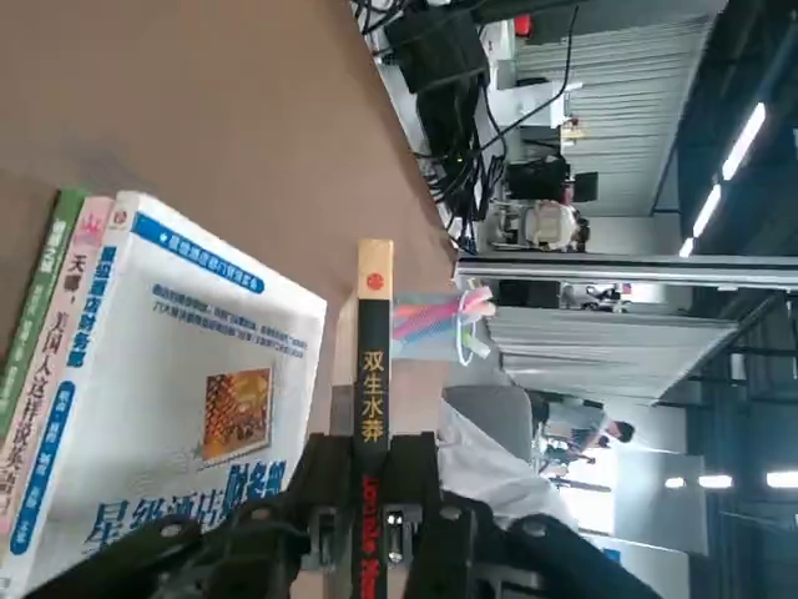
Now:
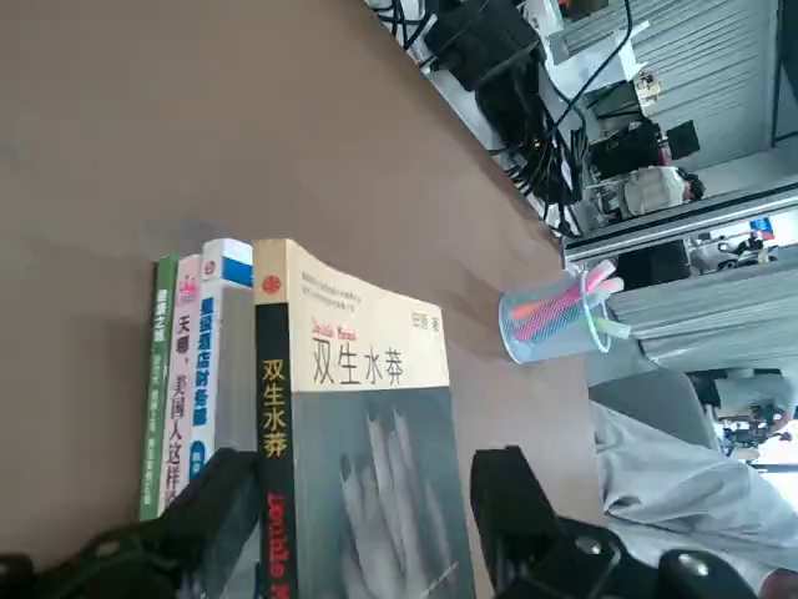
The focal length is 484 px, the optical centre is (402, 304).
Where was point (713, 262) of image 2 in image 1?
[579, 301]
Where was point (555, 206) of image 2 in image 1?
[460, 219]
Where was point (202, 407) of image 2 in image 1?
[81, 350]
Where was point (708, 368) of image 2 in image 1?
[550, 391]
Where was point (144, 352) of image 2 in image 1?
[24, 278]
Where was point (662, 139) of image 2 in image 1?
[570, 180]
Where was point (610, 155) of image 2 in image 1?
[523, 179]
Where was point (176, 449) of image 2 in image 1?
[41, 384]
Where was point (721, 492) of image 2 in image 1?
[525, 500]
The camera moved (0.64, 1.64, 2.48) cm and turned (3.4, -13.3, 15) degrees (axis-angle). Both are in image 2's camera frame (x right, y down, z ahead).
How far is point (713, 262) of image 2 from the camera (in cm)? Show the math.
In image 1: (579, 301)
Lens distortion: small
Without the rotation = (579, 301) rotated by (-3.4, 13.3, -15) degrees = (715, 264)
Disparity in x = 715 - 713 = 2 px, too small to triangulate
Depth ~ 500.7 cm
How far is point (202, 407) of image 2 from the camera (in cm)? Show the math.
In image 1: (81, 350)
Lens distortion: small
Without the rotation = (81, 350) rotated by (-3.4, 13.3, -15) degrees = (243, 432)
Disparity in x = 243 - 202 = 41 px
Pixels from centre = 243 - 402 = -159 px
Depth = (focal length * move right - pixels from centre * move ahead) / disparity = (484 * 0.64 - (-159) * 2.48) / 41 = (309.76 - (-394.32)) / 41 = 704.08 / 41 = 17.2 cm
